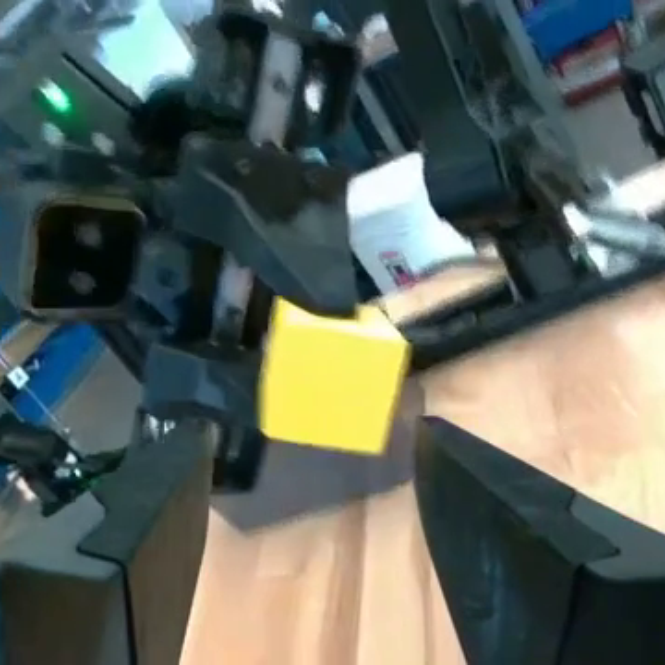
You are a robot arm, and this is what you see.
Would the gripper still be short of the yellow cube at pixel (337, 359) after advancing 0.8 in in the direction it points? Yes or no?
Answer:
yes
